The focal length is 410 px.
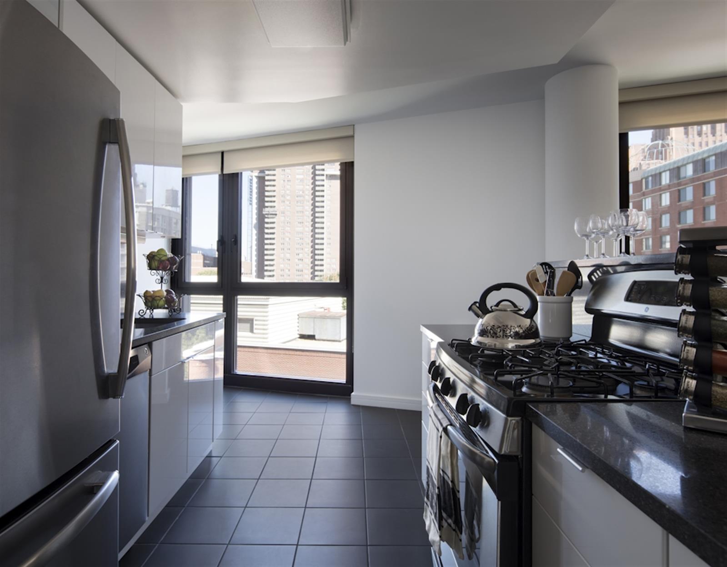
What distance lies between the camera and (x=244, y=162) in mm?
4184

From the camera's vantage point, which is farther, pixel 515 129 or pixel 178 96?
pixel 515 129

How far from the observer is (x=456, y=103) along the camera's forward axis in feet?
11.0

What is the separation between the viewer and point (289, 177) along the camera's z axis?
14.0ft

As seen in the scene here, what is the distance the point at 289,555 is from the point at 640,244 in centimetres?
321

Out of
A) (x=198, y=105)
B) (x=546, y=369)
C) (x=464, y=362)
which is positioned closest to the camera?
(x=546, y=369)

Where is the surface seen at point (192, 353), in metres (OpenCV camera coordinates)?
(-0.94, 0.38, 2.23)

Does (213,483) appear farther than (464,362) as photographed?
Yes

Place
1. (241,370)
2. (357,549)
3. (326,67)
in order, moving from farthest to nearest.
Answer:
(241,370) → (326,67) → (357,549)

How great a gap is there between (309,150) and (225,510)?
3097mm

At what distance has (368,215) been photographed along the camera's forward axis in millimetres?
3775

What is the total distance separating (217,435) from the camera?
269cm

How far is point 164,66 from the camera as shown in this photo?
234cm

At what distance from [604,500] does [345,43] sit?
2110 mm

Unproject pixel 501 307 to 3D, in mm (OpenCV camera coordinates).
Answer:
(501, 88, 1479)

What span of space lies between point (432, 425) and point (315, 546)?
0.86 meters

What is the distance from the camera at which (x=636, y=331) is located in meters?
1.34

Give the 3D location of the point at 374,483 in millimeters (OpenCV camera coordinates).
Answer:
(65, 1140, 2314)

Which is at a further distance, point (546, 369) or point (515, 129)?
point (515, 129)

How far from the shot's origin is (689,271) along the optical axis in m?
0.72

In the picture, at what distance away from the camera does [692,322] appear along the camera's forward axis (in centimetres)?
70

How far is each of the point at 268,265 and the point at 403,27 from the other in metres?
2.90

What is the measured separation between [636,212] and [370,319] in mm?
2372
